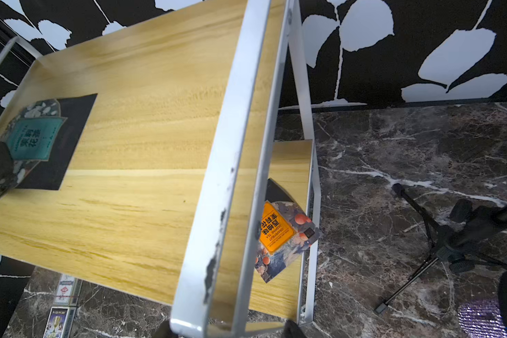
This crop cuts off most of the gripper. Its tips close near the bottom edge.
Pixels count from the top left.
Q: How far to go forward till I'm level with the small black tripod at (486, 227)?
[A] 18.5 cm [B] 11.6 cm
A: [B] 11.6 cm
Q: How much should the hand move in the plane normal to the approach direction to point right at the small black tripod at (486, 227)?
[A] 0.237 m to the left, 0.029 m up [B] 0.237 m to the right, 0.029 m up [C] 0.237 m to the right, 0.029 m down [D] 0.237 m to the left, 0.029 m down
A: [C] 0.237 m to the right, 0.029 m down
